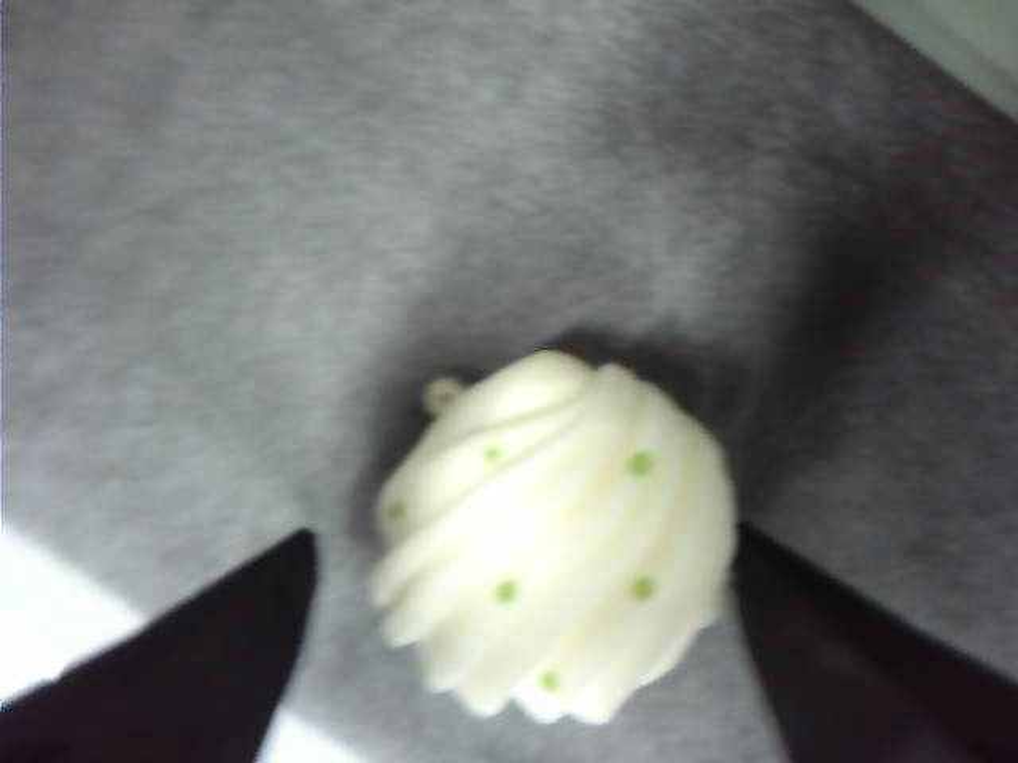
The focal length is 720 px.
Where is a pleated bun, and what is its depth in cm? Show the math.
Location: (557, 533)
Endpoints: (535, 720), (573, 356)
Apparent size = √((573 - 535)² + (720 - 356)²) = 366 px
Real size ≈ 5.4 cm
Distance = focal length · real size / apparent size = 720 · 5.4 / 366 = 10.6 cm
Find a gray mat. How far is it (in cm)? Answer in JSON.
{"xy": [240, 239], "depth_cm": 12.2}
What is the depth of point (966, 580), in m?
0.124
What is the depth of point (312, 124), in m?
0.118
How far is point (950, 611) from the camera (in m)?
0.125
